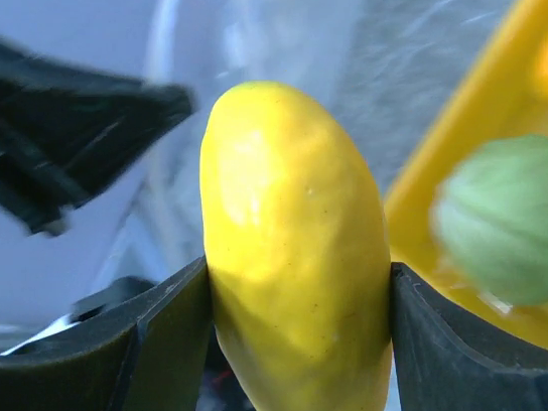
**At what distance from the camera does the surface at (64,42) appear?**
The distance between the lens and the surface at (64,42) is 53.1 centimeters.

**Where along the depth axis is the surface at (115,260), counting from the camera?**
The camera is separated from the surface at (115,260) by 68.6 centimeters.

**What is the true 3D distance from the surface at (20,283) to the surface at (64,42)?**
distance from the surface at (20,283) to the surface at (64,42) is roughly 34.8 centimeters

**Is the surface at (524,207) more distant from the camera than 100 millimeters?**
yep

